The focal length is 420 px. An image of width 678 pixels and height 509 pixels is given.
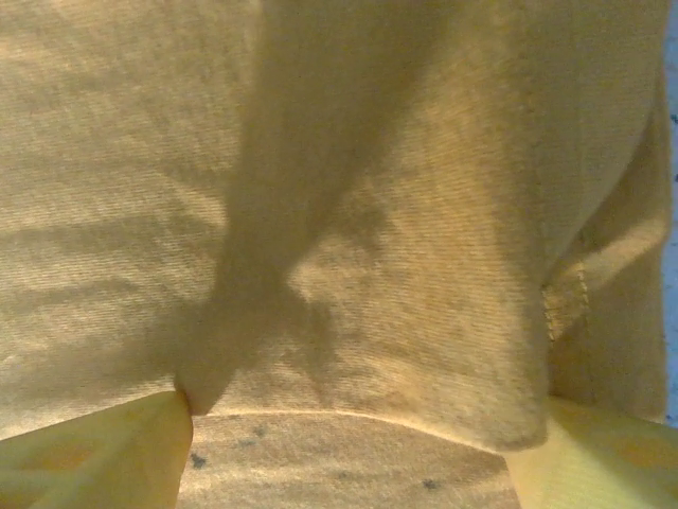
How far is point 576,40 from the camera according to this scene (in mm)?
68

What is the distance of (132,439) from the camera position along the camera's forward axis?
0.229 ft

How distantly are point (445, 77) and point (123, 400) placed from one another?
9.8 centimetres

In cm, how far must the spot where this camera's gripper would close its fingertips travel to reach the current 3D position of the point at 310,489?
2.4

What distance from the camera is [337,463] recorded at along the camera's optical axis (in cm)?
9.7

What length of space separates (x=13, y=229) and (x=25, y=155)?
0.055ft

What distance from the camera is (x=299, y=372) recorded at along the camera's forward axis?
88mm

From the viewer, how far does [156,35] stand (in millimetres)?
75

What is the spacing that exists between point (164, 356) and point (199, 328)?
0.037 ft

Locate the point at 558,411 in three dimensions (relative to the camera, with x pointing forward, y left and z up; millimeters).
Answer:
(78, -41, -29)

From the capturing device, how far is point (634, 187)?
7.4cm

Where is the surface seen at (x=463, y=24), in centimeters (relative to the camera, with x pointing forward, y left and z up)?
(7.0, -2.1, 4.0)

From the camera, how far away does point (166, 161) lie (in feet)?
0.267

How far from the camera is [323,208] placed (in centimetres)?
8.0

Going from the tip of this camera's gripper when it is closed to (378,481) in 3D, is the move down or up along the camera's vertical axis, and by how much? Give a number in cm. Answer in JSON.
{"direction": "down", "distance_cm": 1.8}

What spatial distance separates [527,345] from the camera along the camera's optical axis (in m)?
0.075

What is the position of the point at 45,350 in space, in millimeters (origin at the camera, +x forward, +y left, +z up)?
(95, 69, -21)

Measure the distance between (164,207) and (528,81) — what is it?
71 millimetres

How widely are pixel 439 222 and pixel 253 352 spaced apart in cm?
4.7

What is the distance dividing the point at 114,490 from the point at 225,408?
1.17 inches

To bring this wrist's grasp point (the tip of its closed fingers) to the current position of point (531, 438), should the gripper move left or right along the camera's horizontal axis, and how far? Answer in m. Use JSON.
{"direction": "right", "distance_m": 0.034}

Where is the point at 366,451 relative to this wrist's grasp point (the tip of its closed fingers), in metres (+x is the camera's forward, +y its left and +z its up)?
(0.002, -0.004, -0.010)
